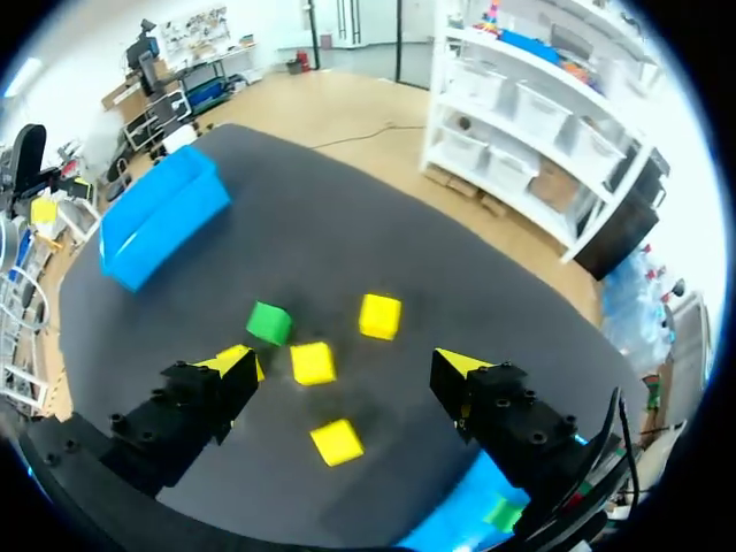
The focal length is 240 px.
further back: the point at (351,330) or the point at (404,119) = point at (404,119)
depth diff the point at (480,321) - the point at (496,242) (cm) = -92
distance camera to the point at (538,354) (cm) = 20
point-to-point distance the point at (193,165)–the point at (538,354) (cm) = 60
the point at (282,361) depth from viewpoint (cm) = 22
